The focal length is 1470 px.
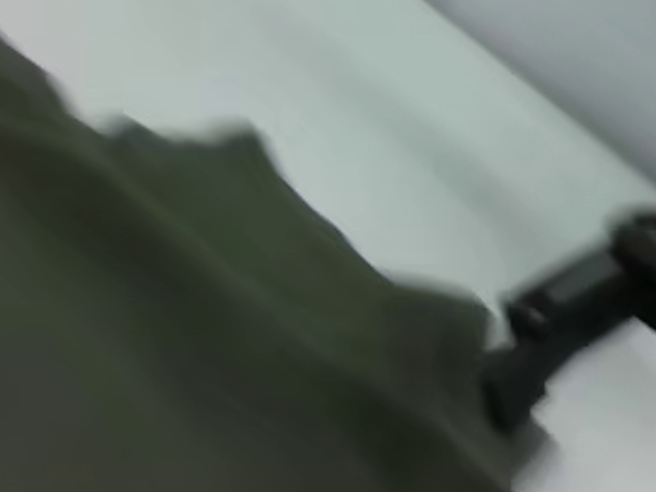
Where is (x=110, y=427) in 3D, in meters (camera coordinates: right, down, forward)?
(-0.059, 0.049, 0.406)

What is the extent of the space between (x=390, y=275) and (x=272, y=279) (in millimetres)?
77

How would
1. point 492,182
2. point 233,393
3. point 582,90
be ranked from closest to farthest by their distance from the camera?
point 233,393 → point 492,182 → point 582,90

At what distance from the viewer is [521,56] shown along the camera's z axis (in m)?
0.830

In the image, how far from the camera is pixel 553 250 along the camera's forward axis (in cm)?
67.1

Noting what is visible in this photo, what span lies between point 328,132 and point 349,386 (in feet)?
0.620

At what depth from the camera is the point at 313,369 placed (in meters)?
0.463

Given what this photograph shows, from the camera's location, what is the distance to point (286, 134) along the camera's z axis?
606 millimetres

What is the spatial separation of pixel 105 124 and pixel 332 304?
10.4 centimetres

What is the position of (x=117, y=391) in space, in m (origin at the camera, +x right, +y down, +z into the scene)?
(-0.059, 0.041, 0.420)

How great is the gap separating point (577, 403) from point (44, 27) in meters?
0.249

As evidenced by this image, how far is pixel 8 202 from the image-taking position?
45.6 cm

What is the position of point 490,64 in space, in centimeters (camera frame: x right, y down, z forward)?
(9.2, -10.2, 82.5)

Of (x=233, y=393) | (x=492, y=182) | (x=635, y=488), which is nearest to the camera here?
(x=233, y=393)

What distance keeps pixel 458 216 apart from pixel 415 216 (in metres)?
0.031

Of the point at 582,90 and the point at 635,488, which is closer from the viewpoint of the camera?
the point at 635,488

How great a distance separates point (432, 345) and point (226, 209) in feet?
0.284

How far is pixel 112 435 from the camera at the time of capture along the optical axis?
1.327 feet

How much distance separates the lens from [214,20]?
0.654 meters

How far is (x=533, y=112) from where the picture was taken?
800 millimetres

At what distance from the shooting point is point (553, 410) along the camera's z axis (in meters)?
0.557
